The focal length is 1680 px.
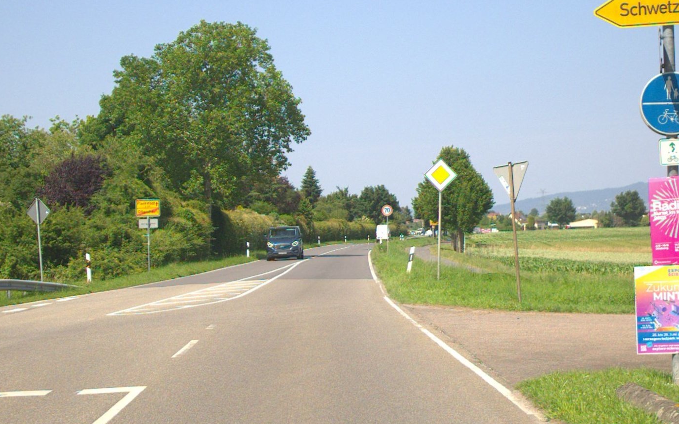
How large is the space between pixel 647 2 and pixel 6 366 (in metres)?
8.45

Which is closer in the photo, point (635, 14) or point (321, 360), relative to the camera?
point (635, 14)

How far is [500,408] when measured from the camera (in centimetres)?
1363

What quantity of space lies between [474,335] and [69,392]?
846cm

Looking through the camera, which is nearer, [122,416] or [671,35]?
[122,416]

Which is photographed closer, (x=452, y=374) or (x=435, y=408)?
(x=435, y=408)

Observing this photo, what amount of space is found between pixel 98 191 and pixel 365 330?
56.9 meters

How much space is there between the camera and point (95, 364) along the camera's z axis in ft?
62.9

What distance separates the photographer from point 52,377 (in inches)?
692

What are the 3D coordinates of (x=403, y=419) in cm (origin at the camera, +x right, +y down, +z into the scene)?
(49, 159, 1294)

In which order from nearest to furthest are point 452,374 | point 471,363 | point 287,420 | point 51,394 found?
1. point 287,420
2. point 51,394
3. point 452,374
4. point 471,363

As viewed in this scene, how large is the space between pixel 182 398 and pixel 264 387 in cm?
101

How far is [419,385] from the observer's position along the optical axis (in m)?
15.7

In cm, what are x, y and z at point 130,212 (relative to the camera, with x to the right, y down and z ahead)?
(-983, 3, 7923)

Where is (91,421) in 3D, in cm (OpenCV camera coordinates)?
(-196, 165, 1328)

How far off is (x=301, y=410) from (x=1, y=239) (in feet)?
196

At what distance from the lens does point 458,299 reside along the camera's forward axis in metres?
32.3

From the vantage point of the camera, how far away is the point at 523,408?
13.5 m

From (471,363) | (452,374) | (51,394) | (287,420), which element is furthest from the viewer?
(471,363)

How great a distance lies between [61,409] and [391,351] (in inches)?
252

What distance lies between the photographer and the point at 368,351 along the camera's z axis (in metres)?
19.9

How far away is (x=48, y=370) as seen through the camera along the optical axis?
1852 centimetres

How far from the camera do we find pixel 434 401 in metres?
14.2
